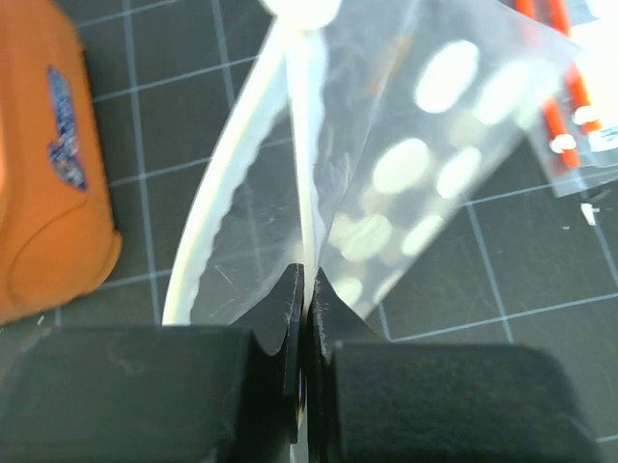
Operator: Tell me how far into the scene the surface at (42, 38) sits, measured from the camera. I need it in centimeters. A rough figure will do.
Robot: ~33 centimeters
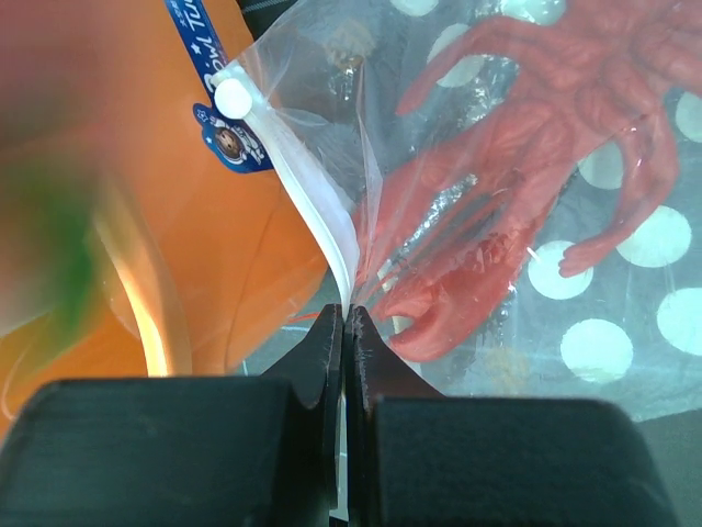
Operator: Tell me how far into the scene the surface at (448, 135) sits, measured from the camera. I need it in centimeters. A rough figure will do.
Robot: ~23 centimeters
